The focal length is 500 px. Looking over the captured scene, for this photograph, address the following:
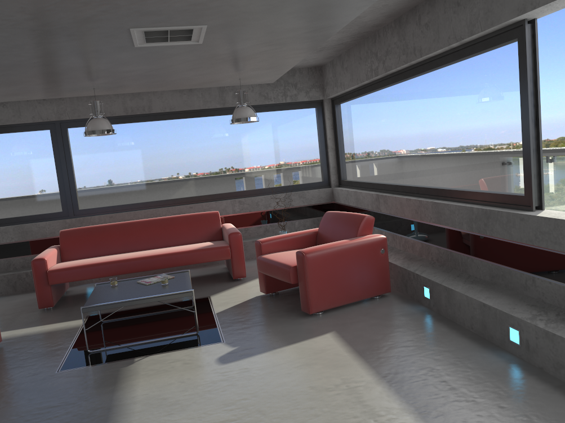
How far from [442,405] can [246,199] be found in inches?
220

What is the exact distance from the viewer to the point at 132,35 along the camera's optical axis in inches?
151

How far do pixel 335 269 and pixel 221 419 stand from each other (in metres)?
2.16

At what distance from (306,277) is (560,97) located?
16.4 metres

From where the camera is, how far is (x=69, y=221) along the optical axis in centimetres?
764

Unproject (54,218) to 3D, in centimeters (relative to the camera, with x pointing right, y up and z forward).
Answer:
(-349, -11, 767)

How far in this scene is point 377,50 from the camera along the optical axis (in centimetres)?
616

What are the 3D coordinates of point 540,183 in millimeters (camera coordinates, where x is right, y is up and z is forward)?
(2066, 223, 3996)

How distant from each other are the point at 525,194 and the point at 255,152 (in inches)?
196

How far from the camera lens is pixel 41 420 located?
11.1 ft

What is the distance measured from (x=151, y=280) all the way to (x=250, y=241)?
2.82 metres

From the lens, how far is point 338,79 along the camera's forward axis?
760 centimetres

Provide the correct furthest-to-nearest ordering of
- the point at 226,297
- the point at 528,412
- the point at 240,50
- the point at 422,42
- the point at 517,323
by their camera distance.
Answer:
the point at 226,297, the point at 422,42, the point at 240,50, the point at 517,323, the point at 528,412

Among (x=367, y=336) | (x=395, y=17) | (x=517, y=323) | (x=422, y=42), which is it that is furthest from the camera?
(x=395, y=17)

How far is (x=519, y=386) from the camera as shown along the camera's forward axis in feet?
10.5

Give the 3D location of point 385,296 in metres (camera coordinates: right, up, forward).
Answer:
(1.10, -0.91, 5.34)

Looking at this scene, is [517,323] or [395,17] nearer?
[517,323]

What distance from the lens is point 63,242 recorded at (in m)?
6.86

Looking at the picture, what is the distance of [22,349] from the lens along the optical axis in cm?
484

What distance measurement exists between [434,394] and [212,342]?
6.79 feet

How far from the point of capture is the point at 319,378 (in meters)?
3.58

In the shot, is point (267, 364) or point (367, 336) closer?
point (267, 364)
